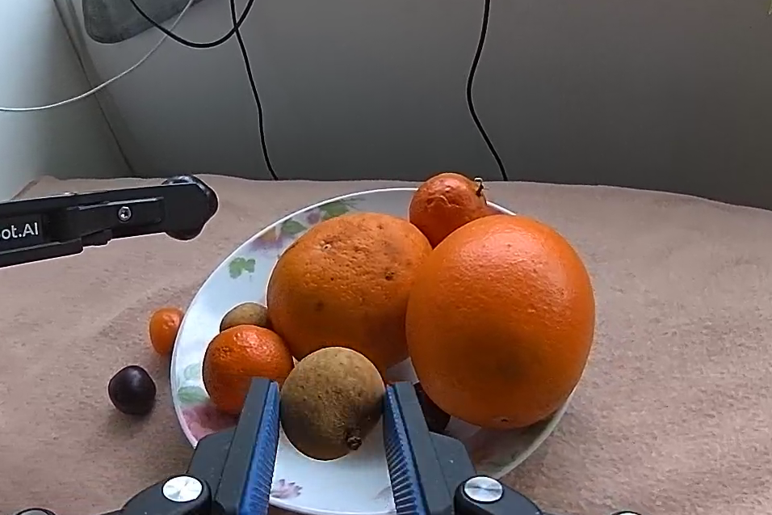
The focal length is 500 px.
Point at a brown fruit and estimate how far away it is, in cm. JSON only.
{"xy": [333, 394], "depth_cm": 11.6}
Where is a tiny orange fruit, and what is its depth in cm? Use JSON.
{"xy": [239, 355], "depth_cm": 18.3}
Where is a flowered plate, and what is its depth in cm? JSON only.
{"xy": [351, 490], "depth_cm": 15.7}
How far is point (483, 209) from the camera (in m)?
0.214
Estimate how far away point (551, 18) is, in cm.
33.1
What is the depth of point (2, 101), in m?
0.470
